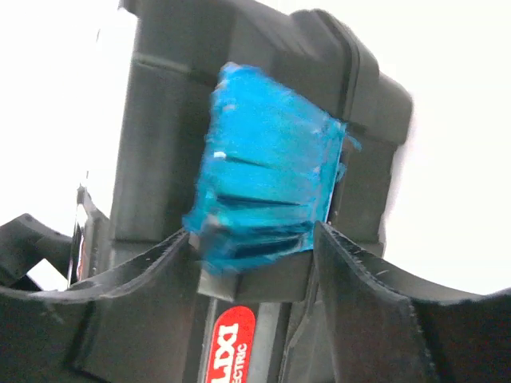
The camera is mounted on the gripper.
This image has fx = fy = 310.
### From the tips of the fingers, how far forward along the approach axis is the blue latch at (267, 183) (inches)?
0.7 in.

